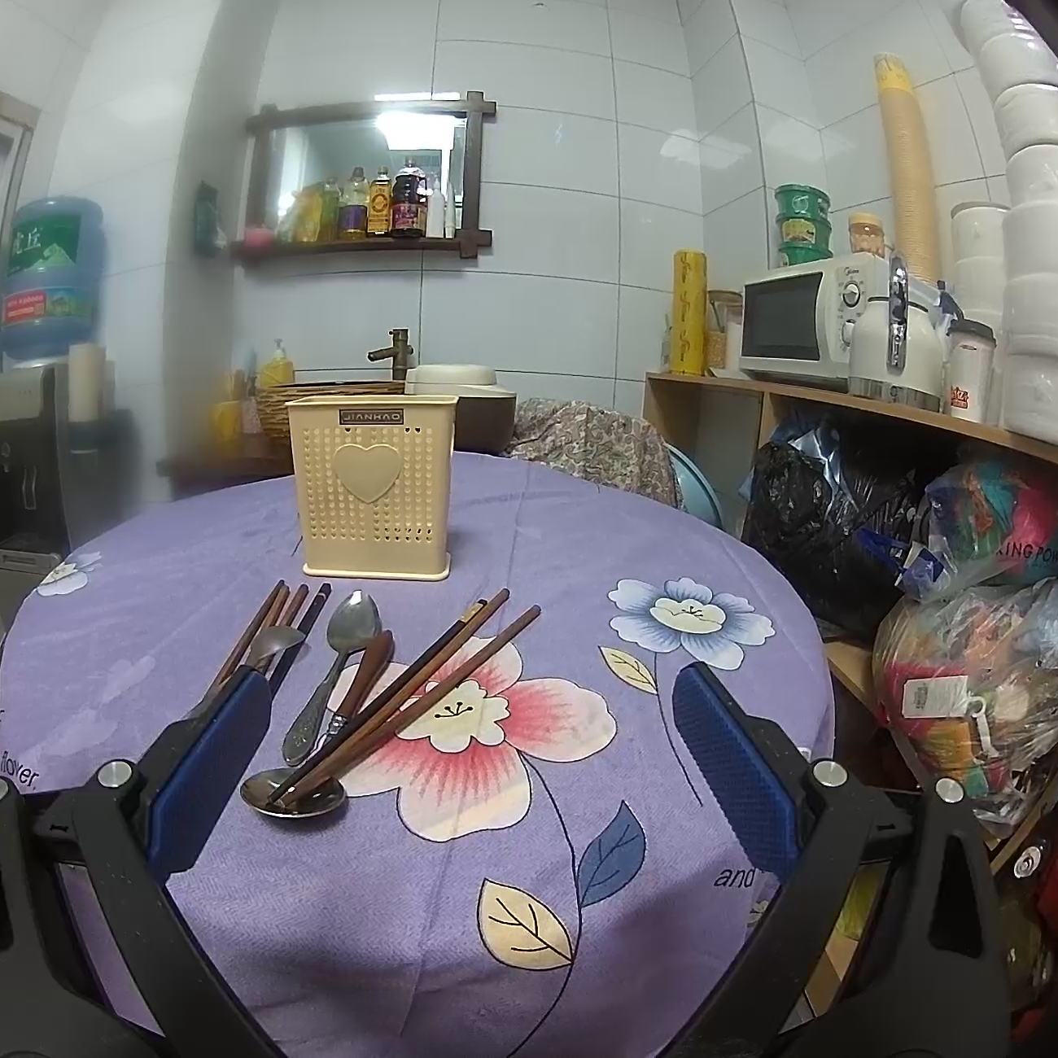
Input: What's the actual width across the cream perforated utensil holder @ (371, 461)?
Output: 5.1 inches
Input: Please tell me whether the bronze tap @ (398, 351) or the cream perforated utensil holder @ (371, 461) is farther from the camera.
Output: the bronze tap
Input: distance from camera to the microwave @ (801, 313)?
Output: 30.8 inches
